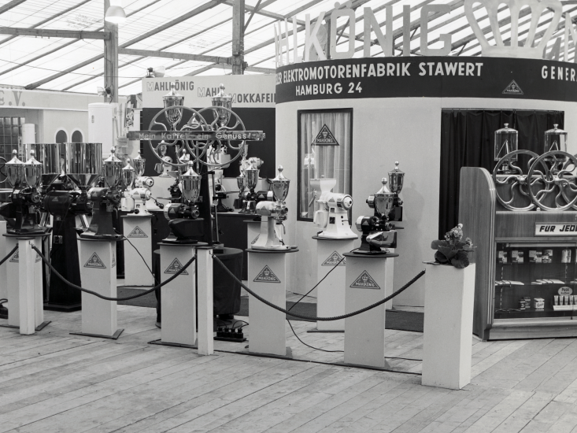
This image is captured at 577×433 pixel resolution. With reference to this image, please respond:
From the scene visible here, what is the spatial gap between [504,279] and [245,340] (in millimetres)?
2300

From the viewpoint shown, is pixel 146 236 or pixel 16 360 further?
pixel 146 236

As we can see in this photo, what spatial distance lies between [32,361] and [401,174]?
12.4 ft

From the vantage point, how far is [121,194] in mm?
6882

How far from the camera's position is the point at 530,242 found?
21.6ft

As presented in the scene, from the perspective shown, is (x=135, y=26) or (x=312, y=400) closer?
(x=312, y=400)

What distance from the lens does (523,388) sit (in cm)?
510

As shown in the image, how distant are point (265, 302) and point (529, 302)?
8.17 feet

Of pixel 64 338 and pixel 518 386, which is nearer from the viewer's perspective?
pixel 518 386

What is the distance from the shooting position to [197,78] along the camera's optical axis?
37.4 feet

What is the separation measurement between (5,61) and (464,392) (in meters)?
15.9

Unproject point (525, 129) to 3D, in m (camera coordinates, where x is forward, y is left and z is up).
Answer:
(7.88, -2.42, 0.89)

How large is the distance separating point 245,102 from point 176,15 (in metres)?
7.30

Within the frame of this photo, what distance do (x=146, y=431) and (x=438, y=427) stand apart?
5.32 ft

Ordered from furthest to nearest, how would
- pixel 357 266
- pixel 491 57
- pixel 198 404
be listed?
pixel 491 57 → pixel 357 266 → pixel 198 404

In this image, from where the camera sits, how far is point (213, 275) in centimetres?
650

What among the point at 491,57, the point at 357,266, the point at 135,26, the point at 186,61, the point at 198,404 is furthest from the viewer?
the point at 186,61

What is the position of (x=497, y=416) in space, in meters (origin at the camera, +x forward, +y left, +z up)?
(4.52, -1.23, -1.17)

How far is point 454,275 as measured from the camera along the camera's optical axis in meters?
5.01

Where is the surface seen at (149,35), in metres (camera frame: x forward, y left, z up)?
(18.04, 3.25, 4.22)

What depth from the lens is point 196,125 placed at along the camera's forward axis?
6.56 meters

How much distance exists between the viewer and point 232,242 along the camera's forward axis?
931 centimetres

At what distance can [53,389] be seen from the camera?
5.00 metres
